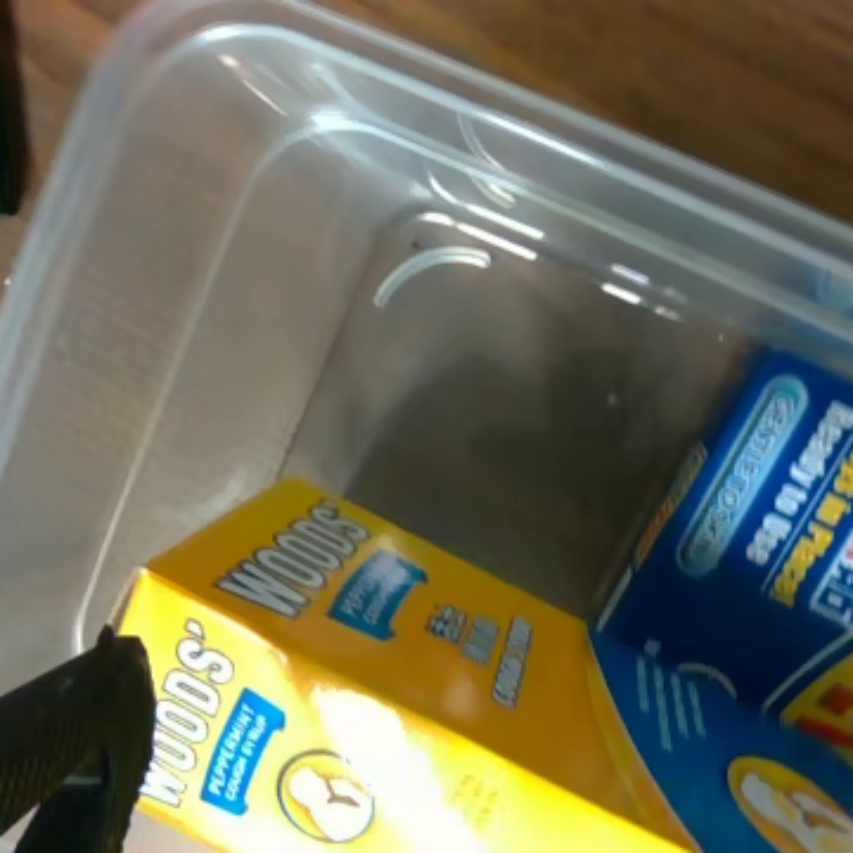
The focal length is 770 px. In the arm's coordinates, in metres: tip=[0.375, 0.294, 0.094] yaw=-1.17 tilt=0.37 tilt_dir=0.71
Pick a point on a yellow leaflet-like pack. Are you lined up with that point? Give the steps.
Yellow leaflet-like pack: pixel (401, 712)
Spot straight below the gripper: (551, 531)
Offset right in the picture ≈ -0.018 m
Offset up in the picture ≈ -0.011 m
Picture right, in the arm's axes = (cos(yaw), sin(yaw)) = (cos(-1.17), sin(-1.17)) = (0.390, -0.921)
Picture up, in the arm's axes = (-sin(yaw), cos(yaw)) = (0.921, 0.390)
Move = offset right * picture right + offset up * picture up = -0.018 * (0.390, -0.921) + (-0.011) * (0.921, 0.390) = (-0.017, 0.012) m
New position = tip + move = (0.375, 0.294) + (-0.017, 0.012) = (0.358, 0.306) m
Length of the move = sqrt((-0.017)^2 + 0.012^2) = 0.021 m
Lined up (within 0.02 m)? 0.021 >= 0.02, so no
